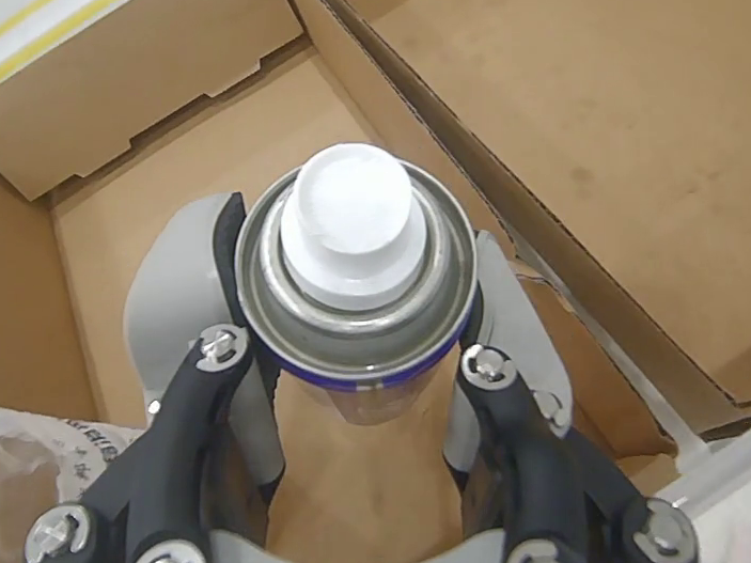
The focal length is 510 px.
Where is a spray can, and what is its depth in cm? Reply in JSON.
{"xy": [354, 262], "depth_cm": 8.6}
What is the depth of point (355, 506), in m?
0.209
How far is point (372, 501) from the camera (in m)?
0.208
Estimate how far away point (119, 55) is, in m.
0.288
